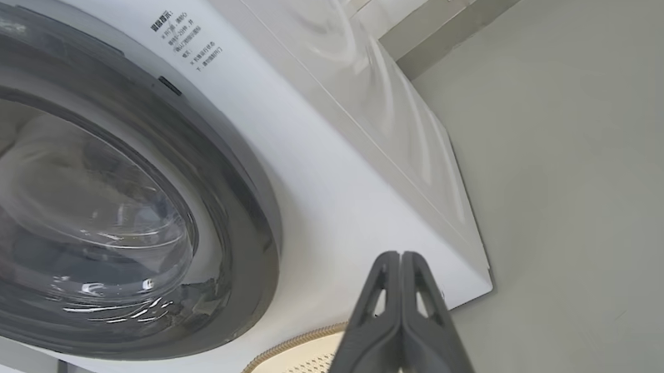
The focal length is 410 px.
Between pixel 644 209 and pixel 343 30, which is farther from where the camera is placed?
pixel 343 30

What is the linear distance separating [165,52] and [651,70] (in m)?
0.65

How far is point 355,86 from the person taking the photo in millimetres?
468

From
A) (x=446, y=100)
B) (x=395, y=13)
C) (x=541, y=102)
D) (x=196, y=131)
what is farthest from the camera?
(x=395, y=13)

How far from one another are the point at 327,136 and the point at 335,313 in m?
0.28

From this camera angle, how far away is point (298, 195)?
0.42 metres

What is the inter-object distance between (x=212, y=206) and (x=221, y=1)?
170 millimetres

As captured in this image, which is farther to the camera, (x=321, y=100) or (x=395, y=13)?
(x=395, y=13)

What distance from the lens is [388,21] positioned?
1.15 m

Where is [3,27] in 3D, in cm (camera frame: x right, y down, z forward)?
(-21.7, -10.6, 29.2)

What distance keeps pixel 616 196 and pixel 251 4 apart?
0.48m

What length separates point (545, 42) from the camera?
2.585 feet

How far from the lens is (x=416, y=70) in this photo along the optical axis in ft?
3.49

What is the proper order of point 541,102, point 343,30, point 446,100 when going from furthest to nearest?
point 446,100 → point 541,102 → point 343,30

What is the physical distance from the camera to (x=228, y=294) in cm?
45.7

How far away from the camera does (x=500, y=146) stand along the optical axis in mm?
691

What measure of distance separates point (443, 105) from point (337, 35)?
47.8cm

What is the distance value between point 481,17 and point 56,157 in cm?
92.7

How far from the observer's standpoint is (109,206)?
470mm

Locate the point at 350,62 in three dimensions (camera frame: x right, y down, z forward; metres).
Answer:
(0.023, -0.151, 0.497)

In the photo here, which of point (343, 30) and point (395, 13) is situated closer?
point (343, 30)

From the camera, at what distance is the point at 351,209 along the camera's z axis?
1.400 feet

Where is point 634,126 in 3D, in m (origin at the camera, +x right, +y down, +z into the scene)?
(0.423, -0.085, 0.515)
